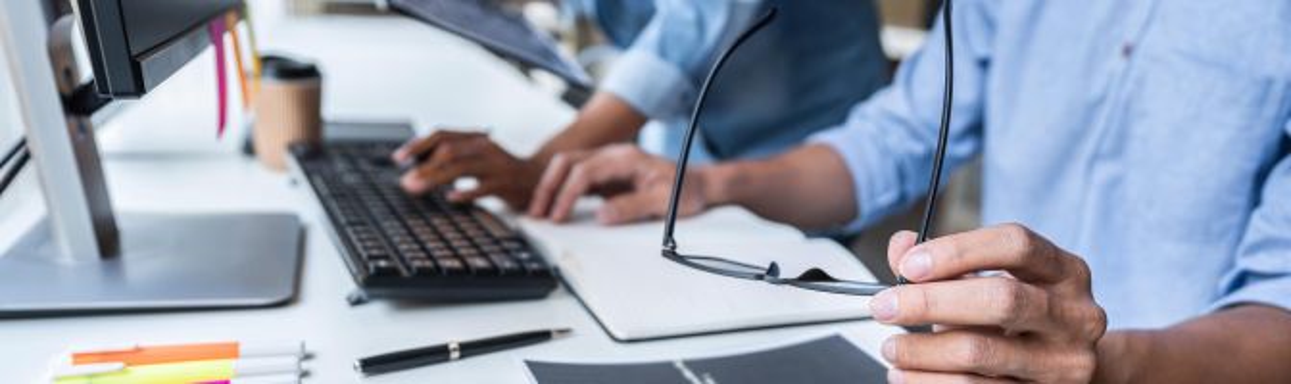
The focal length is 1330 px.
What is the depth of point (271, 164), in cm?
131.1
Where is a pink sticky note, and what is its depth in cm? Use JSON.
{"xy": [219, 72], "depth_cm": 98.9}
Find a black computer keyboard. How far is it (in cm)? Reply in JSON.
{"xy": [415, 233], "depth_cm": 99.6}
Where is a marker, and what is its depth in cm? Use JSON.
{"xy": [183, 352], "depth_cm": 79.2}
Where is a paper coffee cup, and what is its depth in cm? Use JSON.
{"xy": [287, 110], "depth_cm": 128.8}
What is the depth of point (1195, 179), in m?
1.064
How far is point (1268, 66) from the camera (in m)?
1.029
